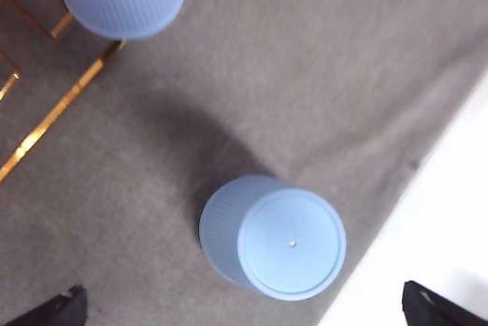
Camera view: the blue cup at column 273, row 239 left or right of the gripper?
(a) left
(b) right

b

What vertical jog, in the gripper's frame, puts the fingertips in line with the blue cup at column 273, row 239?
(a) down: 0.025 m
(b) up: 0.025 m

a

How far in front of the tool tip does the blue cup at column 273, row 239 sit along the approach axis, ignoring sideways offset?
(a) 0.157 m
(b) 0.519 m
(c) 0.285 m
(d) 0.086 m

d

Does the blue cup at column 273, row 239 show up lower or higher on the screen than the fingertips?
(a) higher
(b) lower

a

